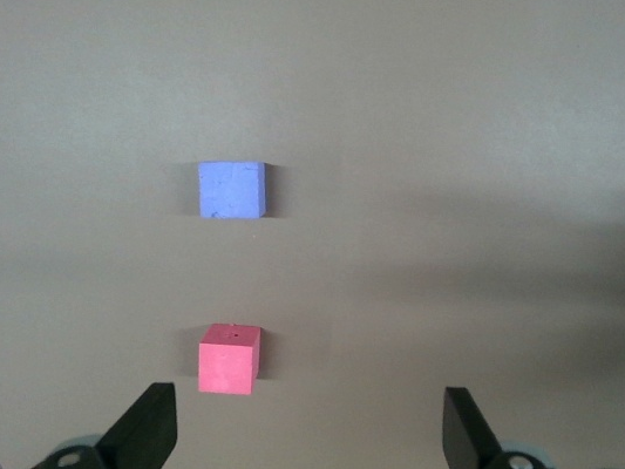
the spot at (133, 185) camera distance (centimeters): 54.3
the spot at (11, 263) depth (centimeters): 56.3
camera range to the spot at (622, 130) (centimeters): 51.6
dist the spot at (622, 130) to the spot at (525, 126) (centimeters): 11.7
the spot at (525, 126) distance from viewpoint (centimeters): 51.9
